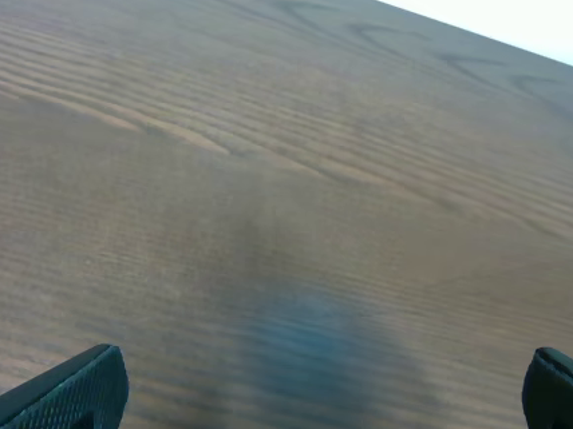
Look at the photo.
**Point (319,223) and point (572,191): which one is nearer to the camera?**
For point (319,223) versus point (572,191), closer to the camera is point (319,223).

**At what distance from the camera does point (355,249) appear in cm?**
The camera depth at point (355,249) is 28.1 cm.

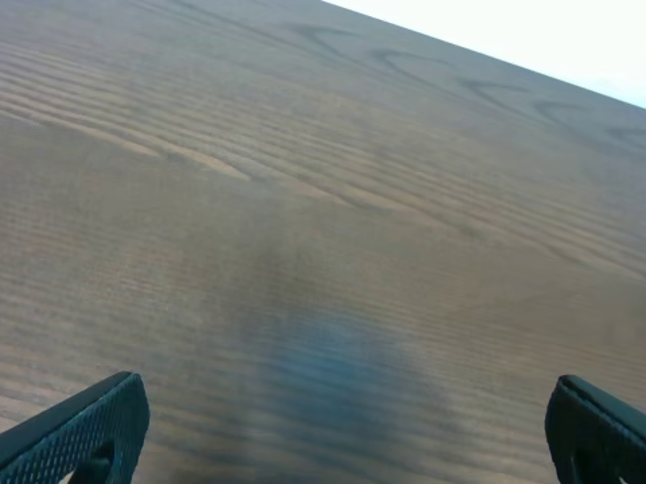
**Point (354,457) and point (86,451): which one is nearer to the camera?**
For point (354,457) versus point (86,451), closer to the camera is point (86,451).

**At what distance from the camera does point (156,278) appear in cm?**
The camera depth at point (156,278) is 24.3 cm.

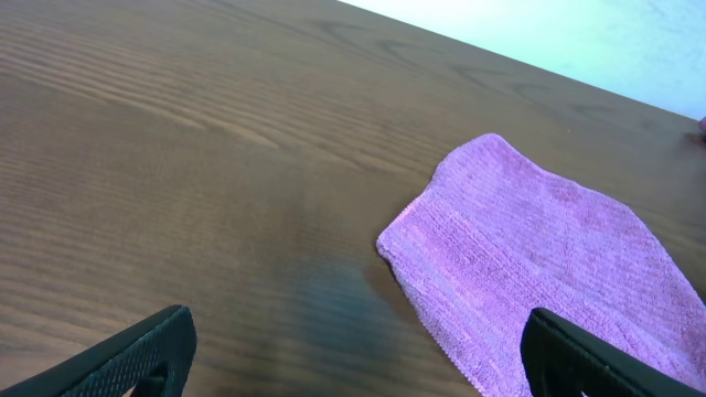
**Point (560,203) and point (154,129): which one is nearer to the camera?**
For point (560,203) versus point (154,129), closer to the camera is point (154,129).

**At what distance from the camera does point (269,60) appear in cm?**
The camera depth at point (269,60) is 38.6 cm.

